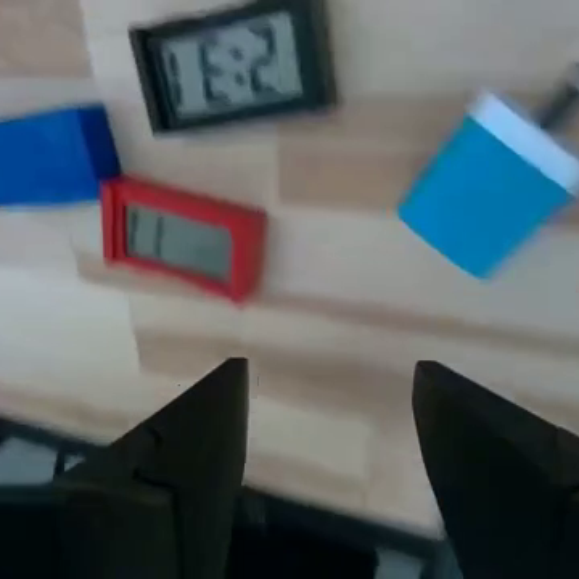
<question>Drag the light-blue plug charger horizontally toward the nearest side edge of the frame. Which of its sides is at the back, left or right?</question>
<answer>left</answer>
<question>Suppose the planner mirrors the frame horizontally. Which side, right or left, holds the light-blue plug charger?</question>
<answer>left</answer>
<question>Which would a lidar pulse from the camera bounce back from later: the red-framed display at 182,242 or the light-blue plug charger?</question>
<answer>the red-framed display</answer>
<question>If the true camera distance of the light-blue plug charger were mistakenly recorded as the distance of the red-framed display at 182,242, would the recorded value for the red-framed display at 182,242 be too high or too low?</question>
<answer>too low</answer>
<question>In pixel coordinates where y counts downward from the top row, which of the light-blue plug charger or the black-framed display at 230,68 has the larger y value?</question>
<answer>the light-blue plug charger</answer>
